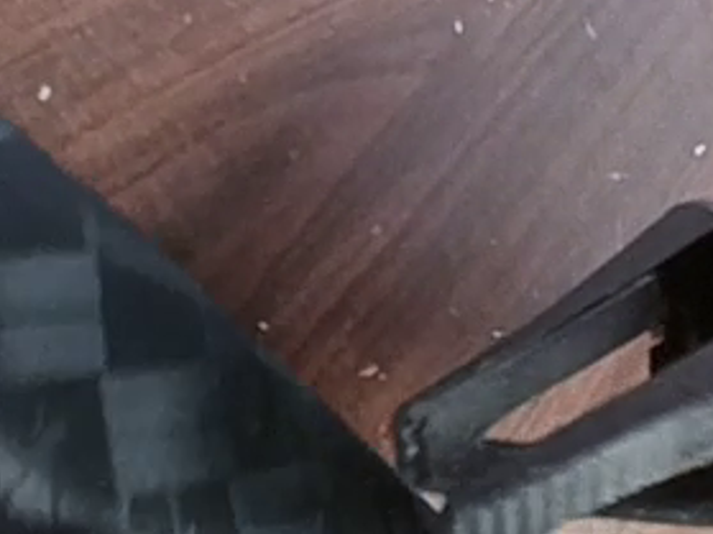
* **more distant: the point at (497,312) or the point at (246,116):** point at (497,312)
* **the point at (430,236) camera depth (centimetres):** 23
* **depth of the point at (300,282) (centimetres):** 20
* **depth at the point at (445,144) (centimetres):** 24
* **est. distance the point at (430,236) to the point at (300,282) (centimetres):** 4
* **distance from the point at (445,144) to the point at (246,116) (centimetres):** 6
* **larger camera distance the point at (136,67) or the point at (336,93):** point at (336,93)
* **distance the point at (497,312) to the point at (336,93) (centimetres):** 7
